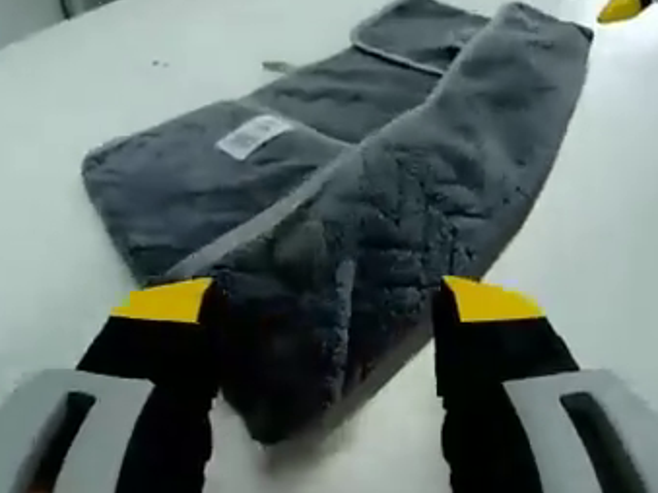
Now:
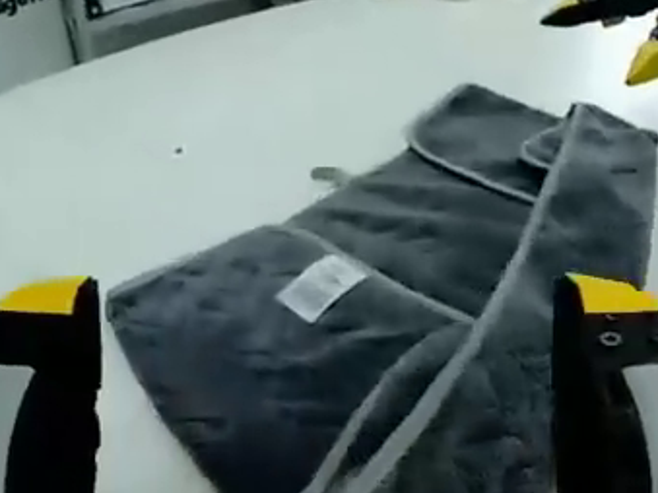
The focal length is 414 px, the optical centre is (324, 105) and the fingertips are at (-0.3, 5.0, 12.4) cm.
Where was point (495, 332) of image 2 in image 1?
[383, 141]
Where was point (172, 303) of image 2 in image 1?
[134, 157]
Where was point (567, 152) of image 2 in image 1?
[487, 31]
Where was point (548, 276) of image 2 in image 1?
[448, 118]
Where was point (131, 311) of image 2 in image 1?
[100, 166]
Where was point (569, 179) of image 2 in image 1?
[485, 49]
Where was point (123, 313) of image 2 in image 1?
[94, 168]
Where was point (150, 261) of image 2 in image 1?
[123, 132]
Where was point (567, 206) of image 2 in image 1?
[479, 68]
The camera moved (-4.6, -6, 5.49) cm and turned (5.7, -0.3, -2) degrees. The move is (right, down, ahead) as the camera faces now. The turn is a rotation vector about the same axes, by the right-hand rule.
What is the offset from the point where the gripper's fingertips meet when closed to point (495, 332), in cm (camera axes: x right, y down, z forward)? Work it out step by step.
Same point in image 1: (383, 141)
Lens distortion: too large to triangulate
Estimated depth ≈ 15.1 cm
Right of the camera ≈ 7.6 cm
Down from the camera ≈ 10.0 cm
From the fingertips = (right, down, depth) - fingertips = (7.6, 10.0, 15.1) - (-0.3, 5.0, 12.4) = (7.9, 5.0, 2.7) cm
Between the fingers? no
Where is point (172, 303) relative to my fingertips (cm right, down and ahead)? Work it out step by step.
Same point in image 1: (134, 157)
Lens distortion: too large to triangulate
Estimated depth ≈ 21.7 cm
Right of the camera ≈ -9.2 cm
Down from the camera ≈ 12.0 cm
From the fingertips = (right, down, depth) - fingertips = (-9.2, 12.0, 21.7) - (-0.3, 5.0, 12.4) = (-8.9, 7.0, 9.3) cm
Between the fingers? no
